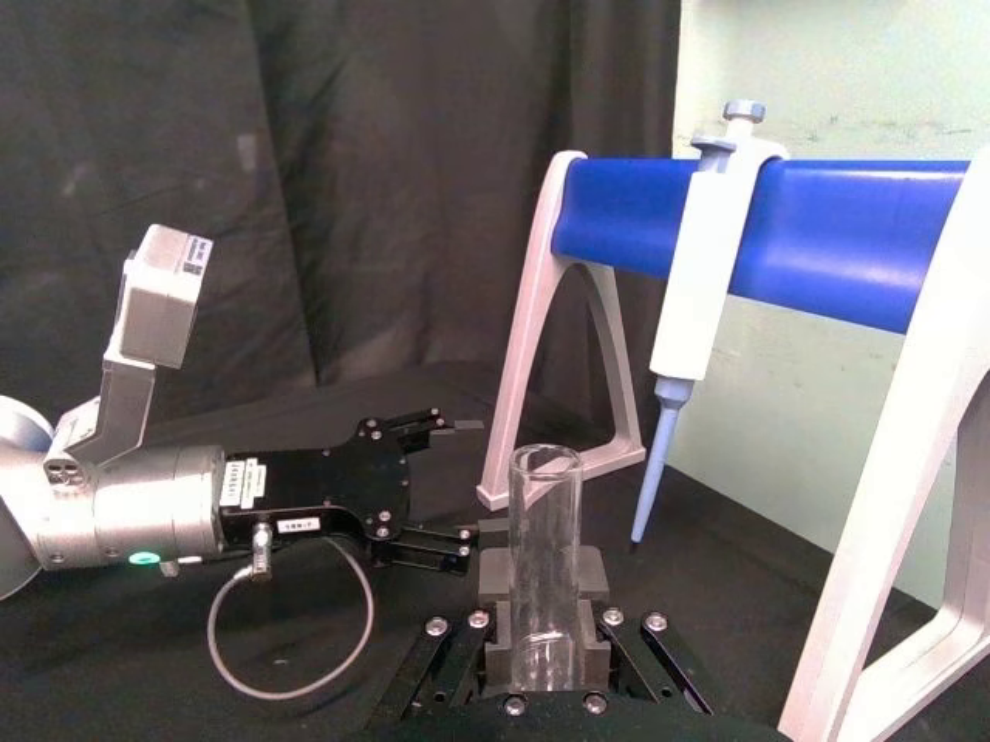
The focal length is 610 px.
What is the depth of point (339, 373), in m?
0.790
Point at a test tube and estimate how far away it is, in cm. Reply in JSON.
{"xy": [537, 534], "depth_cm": 13.4}
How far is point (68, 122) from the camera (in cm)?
56.0
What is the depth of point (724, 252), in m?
0.302
